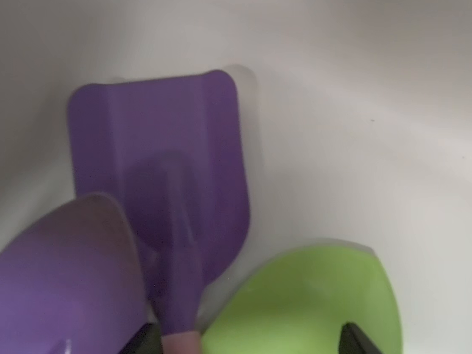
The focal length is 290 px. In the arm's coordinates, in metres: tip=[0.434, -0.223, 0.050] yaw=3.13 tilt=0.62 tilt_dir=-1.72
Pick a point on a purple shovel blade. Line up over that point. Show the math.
Purple shovel blade: at (156, 148)
Spot straight below the gripper: (241, 309)
Offset right in the picture ≈ -0.038 m
Offset up in the picture ≈ 0.066 m
Picture right, in the arm's axes = (cos(yaw), sin(yaw)) = (cos(3.13), sin(3.13)) = (-1.000, 0.012)
Picture up, in the arm's axes = (-sin(yaw), cos(yaw)) = (-0.012, -1.000)
Move = offset right * picture right + offset up * picture up = -0.038 * (-1.000, 0.012) + 0.066 * (-0.012, -1.000) = (0.037, -0.066) m
Target = tip + move = (0.434, -0.223) + (0.037, -0.066) = (0.471, -0.289) m
Length of the move = sqrt(0.037^2 + (-0.066)^2) = 0.076 m
Already lined up (within 0.02 m)? 0.076 >= 0.02, so no
